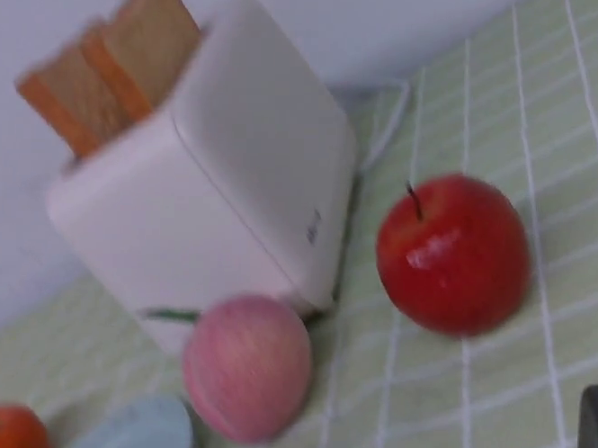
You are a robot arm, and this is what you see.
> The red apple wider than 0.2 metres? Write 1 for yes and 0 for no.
0
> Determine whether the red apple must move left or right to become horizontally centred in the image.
Left
